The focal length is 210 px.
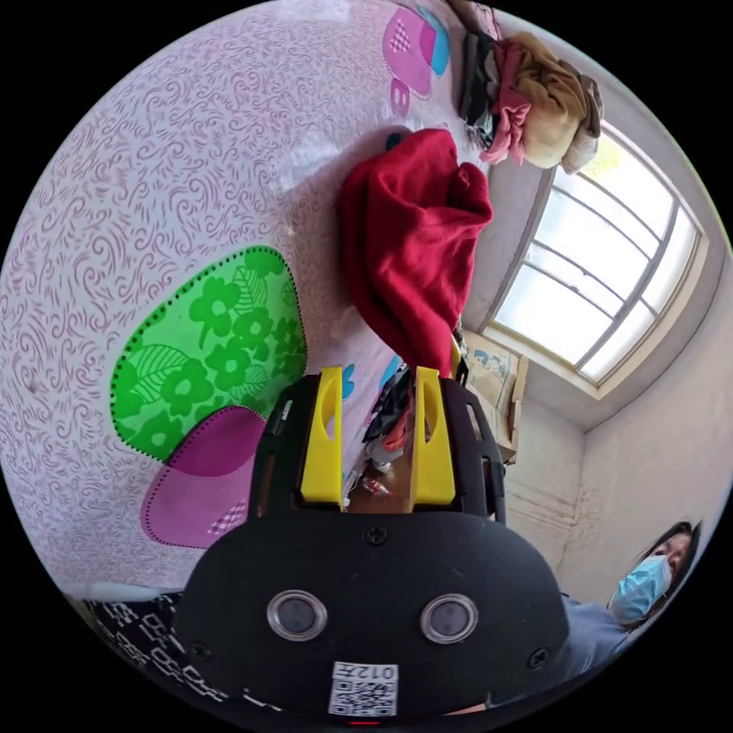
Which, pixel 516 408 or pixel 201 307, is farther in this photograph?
pixel 516 408

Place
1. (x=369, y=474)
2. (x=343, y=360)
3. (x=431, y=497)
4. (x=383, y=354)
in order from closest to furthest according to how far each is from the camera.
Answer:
(x=431, y=497) < (x=343, y=360) < (x=383, y=354) < (x=369, y=474)

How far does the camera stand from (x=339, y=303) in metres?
0.191

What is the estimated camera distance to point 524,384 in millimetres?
1892

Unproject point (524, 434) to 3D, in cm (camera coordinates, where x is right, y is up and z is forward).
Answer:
(199.0, -78.8, 227.6)

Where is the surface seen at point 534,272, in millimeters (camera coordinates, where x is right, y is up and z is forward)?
(1734, 1049, 1721)

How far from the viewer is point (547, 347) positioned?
2167 millimetres

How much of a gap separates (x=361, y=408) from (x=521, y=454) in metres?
2.667

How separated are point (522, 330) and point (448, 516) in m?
2.972

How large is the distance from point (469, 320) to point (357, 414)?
231.5 centimetres

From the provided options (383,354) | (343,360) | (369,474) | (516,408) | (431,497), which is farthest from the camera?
(516,408)

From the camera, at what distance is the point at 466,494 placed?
0.062 metres

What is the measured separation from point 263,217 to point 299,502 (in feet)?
0.390

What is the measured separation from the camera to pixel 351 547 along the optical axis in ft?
0.144

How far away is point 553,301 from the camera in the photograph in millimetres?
1765

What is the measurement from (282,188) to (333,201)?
4.6 centimetres

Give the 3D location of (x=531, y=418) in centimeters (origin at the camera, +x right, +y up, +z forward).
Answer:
(219.3, -61.5, 239.3)

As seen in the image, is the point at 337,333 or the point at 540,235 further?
the point at 540,235

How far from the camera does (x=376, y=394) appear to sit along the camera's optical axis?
0.574 metres

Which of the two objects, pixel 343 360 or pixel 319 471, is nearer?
pixel 319 471

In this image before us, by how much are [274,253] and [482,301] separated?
249.7cm

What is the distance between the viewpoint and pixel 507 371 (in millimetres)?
2009

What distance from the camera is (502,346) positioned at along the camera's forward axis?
89.41 inches
